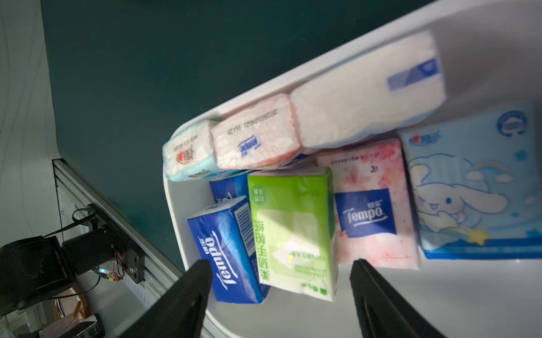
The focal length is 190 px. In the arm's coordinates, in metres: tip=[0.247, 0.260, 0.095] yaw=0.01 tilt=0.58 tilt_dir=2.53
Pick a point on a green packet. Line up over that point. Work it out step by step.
Green packet: at (290, 231)
Spot straight below the gripper: (300, 251)
Offset right in the image ≈ -0.007 m
Offset up in the image ≈ 0.010 m
Image right, in the arm's axes = (cos(yaw), sin(yaw)) = (cos(0.01), sin(0.01)) = (1.000, 0.010)
Image up, in the arm's axes = (-sin(yaw), cos(yaw)) = (-0.010, 1.000)
Move = offset right × image right + offset up × image up = -0.007 × (1.000, 0.010) + 0.010 × (-0.010, 1.000) = (-0.007, 0.010) m
Target = tip + move = (0.247, 0.260) + (-0.007, 0.010) = (0.240, 0.270) m
Distance to move = √((-0.007)² + 0.010²) = 0.012 m
Lined up before the move (within 0.02 m)? 0.012 < 0.02, so yes
